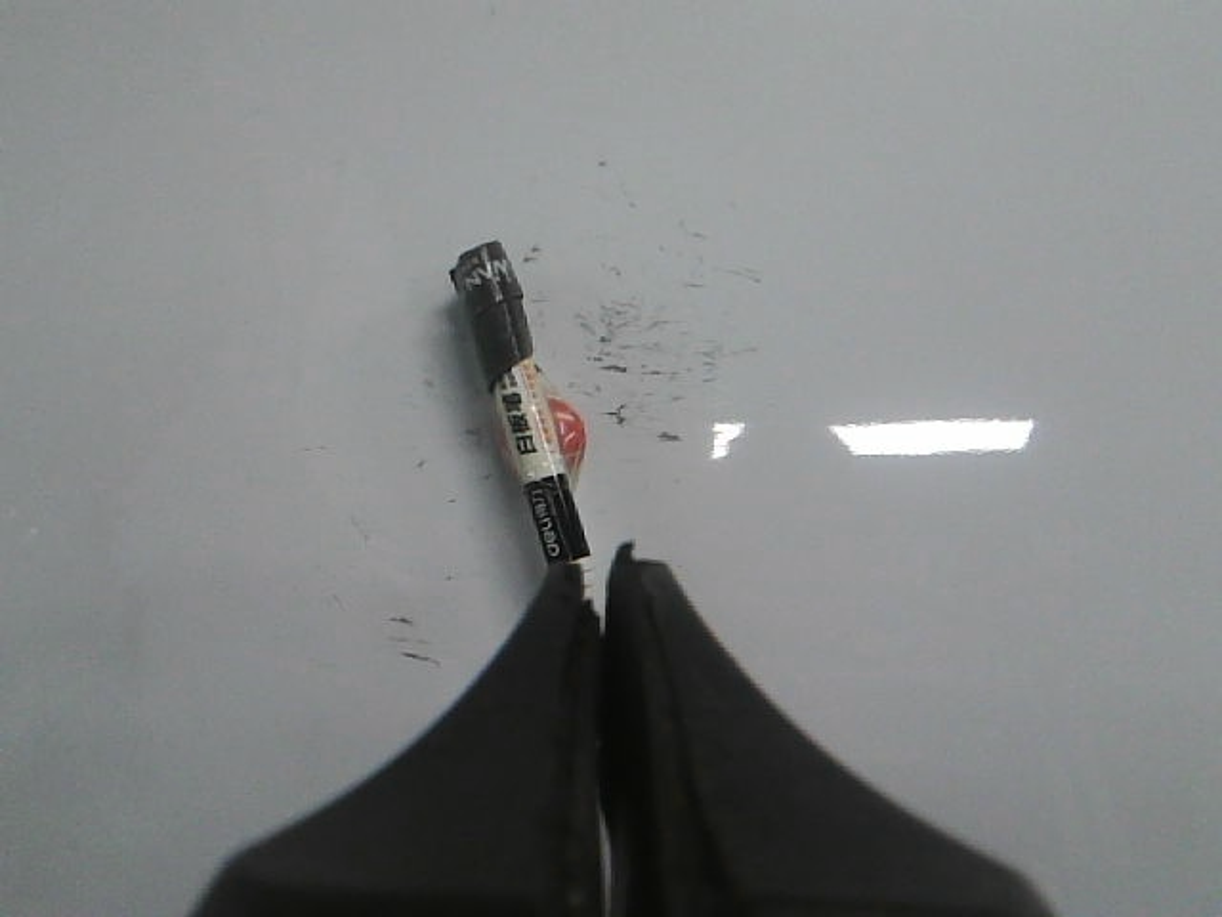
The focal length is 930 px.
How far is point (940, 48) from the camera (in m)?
0.33
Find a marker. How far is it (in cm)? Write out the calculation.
Position in the image: (485, 281)
Opposite edges: (480, 247), (585, 556)
Size in the image = √((585 - 480)² + (556 - 247)²) = 326 px
True size ≈ 10.6 cm
Distance = focal length · true size / size in the image = 930 · 10.6 / 326 = 30.2 cm
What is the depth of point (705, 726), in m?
0.08
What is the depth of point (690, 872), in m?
0.06
